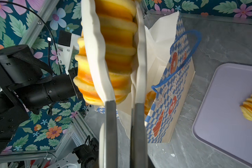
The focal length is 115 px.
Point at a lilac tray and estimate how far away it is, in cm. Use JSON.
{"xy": [235, 136], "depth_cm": 34.3}
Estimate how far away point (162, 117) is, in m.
0.28
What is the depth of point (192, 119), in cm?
41.4
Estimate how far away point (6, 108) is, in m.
0.21
